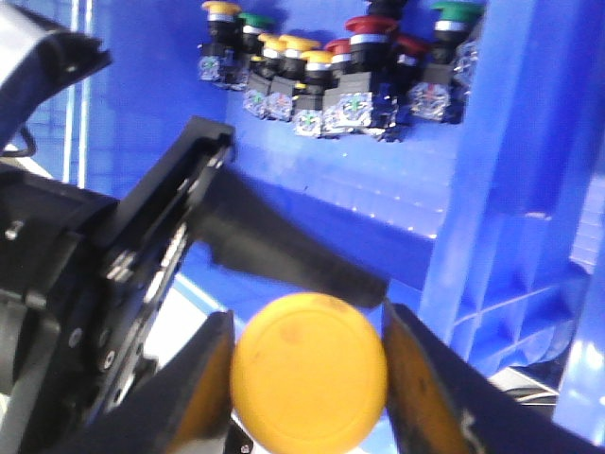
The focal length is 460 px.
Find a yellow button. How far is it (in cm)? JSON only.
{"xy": [309, 370], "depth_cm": 9.5}
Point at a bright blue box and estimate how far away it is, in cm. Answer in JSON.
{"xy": [492, 236], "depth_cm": 17.0}
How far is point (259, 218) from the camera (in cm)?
16.1
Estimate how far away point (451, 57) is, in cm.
31.3
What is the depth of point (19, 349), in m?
0.126
